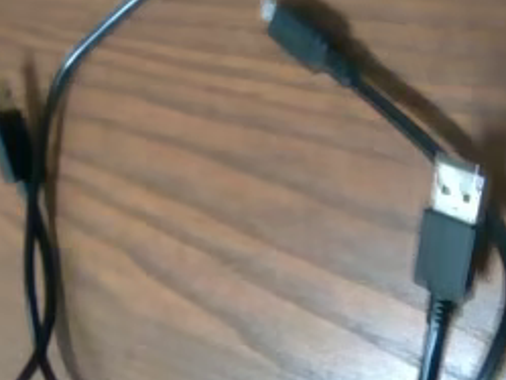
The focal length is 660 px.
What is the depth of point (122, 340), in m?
0.241
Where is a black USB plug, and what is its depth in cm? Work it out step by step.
Location: (454, 214)
Edges: (441, 299), (461, 163)
Span in the image = √((461 - 441)² + (299 - 163)²) = 137 px
True span ≈ 3.4 cm
Depth = focal length × true span / span in the image = 660 × 3.4 / 137 = 16.4 cm
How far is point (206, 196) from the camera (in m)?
0.213
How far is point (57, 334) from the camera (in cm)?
26.2
